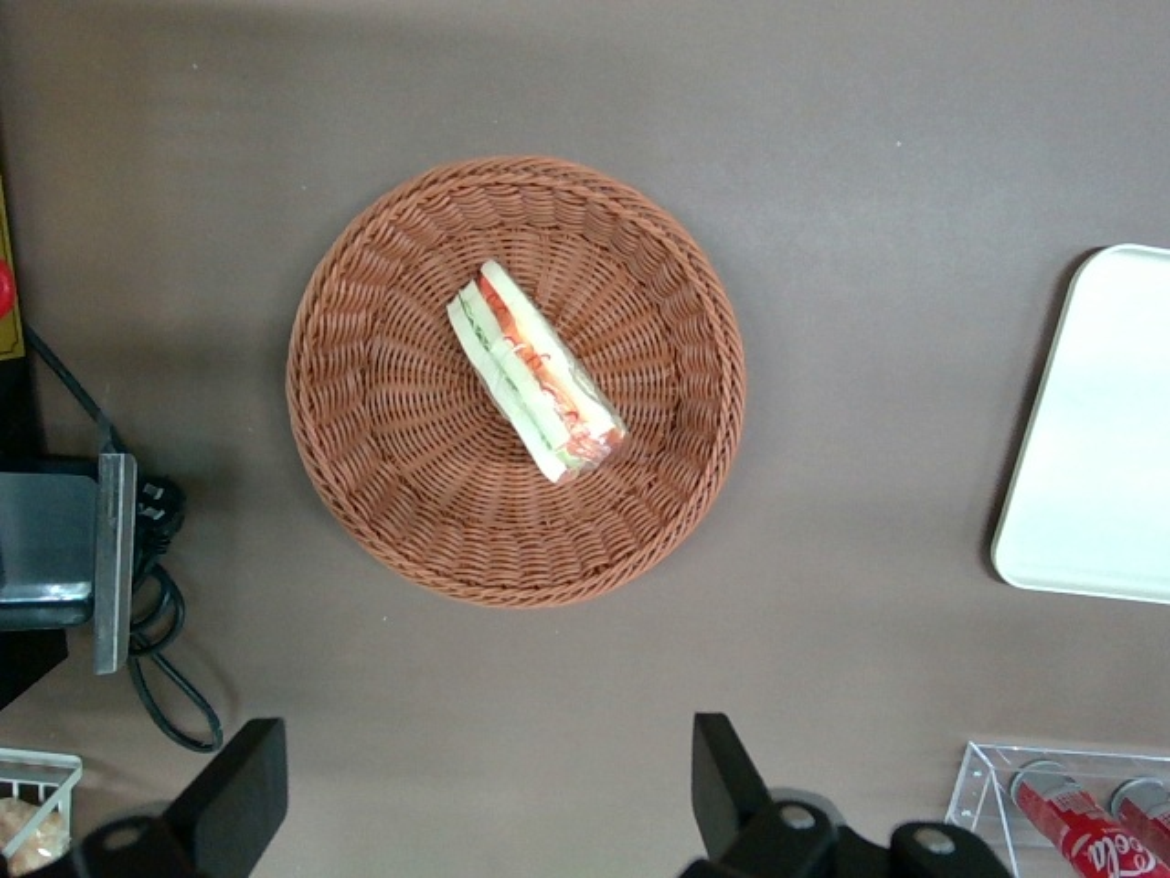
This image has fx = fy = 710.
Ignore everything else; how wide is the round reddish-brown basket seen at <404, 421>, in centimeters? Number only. 29
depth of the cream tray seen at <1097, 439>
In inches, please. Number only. 21
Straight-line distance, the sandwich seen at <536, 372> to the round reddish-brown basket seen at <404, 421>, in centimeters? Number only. 13
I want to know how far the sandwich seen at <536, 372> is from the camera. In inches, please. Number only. 16
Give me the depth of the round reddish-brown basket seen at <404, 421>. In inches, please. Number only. 20
